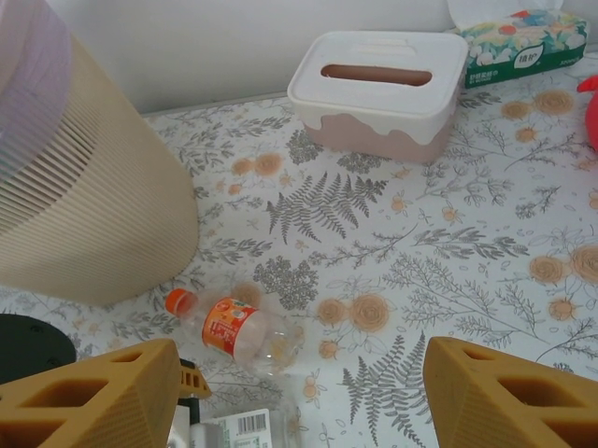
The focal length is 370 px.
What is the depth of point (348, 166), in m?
0.48
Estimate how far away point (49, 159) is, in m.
0.29
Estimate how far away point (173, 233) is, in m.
0.44
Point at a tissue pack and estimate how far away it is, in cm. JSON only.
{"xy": [534, 41], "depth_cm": 40.8}
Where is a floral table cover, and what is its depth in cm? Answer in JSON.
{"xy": [383, 254], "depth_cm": 40.9}
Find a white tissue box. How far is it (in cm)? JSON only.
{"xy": [370, 92], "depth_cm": 40.8}
